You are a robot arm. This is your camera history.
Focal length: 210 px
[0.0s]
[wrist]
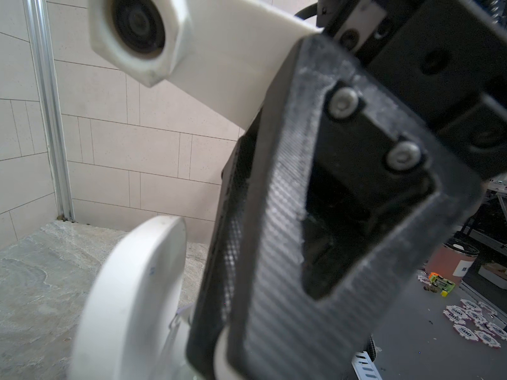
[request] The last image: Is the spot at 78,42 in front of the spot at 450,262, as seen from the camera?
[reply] Yes.
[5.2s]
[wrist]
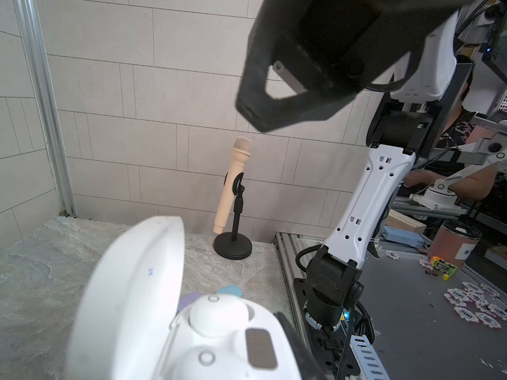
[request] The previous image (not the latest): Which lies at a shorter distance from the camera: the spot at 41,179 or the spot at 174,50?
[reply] The spot at 174,50.
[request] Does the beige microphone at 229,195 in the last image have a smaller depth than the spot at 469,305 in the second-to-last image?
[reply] Yes.
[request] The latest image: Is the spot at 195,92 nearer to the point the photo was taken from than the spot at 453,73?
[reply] No.
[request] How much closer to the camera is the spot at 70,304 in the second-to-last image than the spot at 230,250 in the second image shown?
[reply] 21.8 cm.
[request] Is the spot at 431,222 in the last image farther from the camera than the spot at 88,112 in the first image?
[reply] Yes.
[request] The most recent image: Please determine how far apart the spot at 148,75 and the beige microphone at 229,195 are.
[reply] About 38.5 cm.
